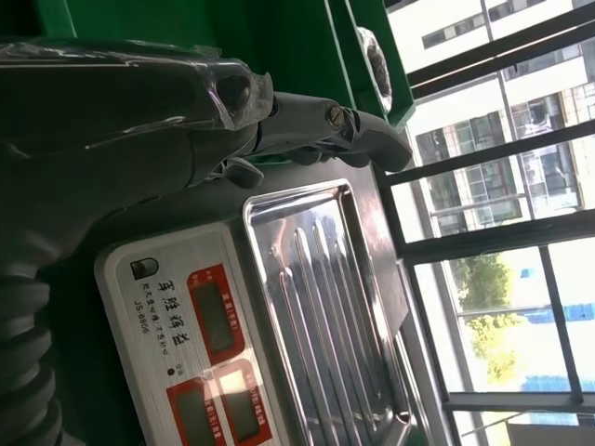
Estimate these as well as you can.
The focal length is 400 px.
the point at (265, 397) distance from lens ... 29 centimeters
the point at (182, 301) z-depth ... 26 centimeters
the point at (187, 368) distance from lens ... 26 centimeters
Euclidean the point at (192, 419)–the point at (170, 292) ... 9 centimeters
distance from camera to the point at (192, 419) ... 26 centimeters
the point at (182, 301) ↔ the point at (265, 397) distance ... 9 centimeters
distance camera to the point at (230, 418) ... 28 centimeters
